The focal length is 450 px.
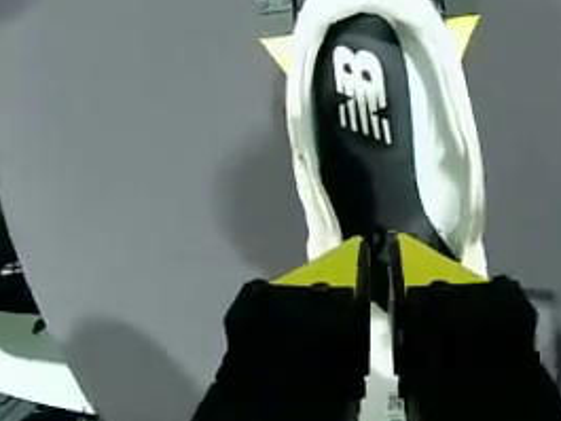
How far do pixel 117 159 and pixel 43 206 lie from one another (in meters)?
0.101

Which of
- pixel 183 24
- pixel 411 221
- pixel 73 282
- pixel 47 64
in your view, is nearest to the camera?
pixel 411 221

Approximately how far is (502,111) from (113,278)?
0.329 m

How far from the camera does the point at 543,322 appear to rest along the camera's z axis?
0.297 meters

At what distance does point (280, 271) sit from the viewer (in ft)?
1.067

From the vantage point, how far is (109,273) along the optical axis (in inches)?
14.32

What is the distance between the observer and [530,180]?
270 mm

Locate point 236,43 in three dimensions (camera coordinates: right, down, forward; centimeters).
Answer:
(-3.2, -11.0, 28.7)

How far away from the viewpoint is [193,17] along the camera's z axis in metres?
0.289

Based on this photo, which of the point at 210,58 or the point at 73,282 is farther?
the point at 73,282

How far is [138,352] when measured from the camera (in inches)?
15.01

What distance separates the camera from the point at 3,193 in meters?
0.375

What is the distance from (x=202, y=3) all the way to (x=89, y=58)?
105 mm

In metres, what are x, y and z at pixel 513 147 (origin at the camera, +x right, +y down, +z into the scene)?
(0.153, -0.037, 0.266)

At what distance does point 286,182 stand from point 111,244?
0.529 ft

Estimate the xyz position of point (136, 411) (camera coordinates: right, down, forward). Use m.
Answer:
(-0.151, 0.210, 0.408)

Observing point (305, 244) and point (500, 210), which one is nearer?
point (500, 210)

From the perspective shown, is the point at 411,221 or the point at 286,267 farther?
the point at 286,267

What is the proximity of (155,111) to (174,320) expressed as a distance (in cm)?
16.8

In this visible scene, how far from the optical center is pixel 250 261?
0.329 metres

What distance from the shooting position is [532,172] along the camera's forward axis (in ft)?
0.880

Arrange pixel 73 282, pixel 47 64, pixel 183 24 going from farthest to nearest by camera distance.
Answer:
pixel 73 282, pixel 47 64, pixel 183 24

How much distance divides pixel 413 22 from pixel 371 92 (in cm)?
7.0
